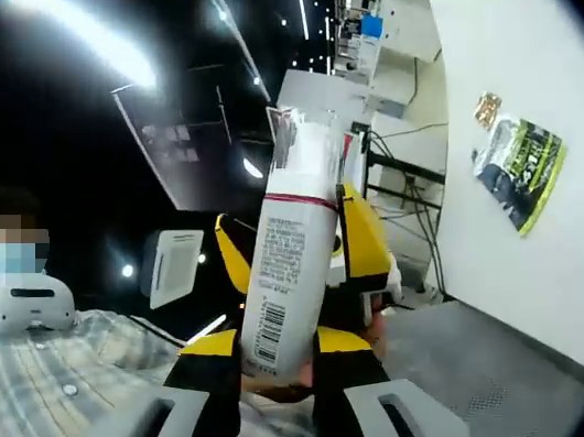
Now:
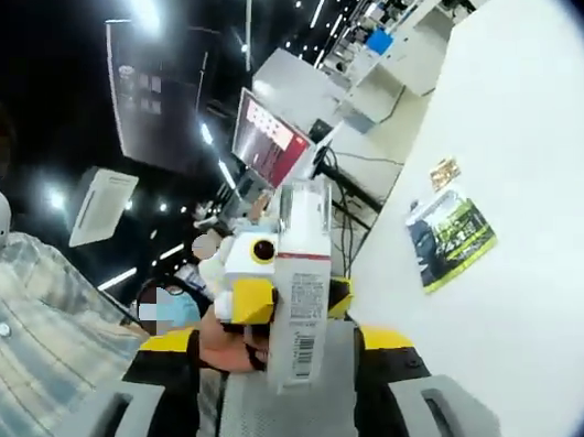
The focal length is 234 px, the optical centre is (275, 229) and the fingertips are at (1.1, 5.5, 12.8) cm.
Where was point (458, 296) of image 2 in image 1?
[558, 224]
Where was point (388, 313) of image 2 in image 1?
[489, 276]
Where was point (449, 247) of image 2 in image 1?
[526, 177]
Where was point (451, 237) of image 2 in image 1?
[523, 166]
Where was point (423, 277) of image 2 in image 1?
[513, 221]
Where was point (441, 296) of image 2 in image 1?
[539, 233]
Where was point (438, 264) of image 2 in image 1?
[522, 201]
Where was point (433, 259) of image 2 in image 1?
[516, 197]
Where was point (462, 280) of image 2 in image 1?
[552, 205]
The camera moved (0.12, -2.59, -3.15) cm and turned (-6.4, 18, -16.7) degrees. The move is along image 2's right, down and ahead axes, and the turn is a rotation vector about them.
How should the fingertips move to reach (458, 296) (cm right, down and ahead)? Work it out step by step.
Match in image 1: (558, 224)
Lens distortion: too large to triangulate
Depth by eye ≈ 19.4 cm
Right of the camera ≈ 20.6 cm
Down from the camera ≈ 7.6 cm
Offset = (right, down, depth) - fingertips = (20.6, 7.6, 19.4) - (1.1, 5.5, 12.8) = (19.5, 2.1, 6.6) cm
Would closing now pinch that exact spot? no
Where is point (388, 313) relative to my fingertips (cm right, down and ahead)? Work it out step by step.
Match in image 1: (489, 276)
Lens distortion: too large to triangulate
Depth by eye ≈ 29.2 cm
Right of the camera ≈ 16.3 cm
Down from the camera ≈ 12.0 cm
Offset = (right, down, depth) - fingertips = (16.3, 12.0, 29.2) - (1.1, 5.5, 12.8) = (15.2, 6.5, 16.4) cm
Would closing now pinch that exact spot? no
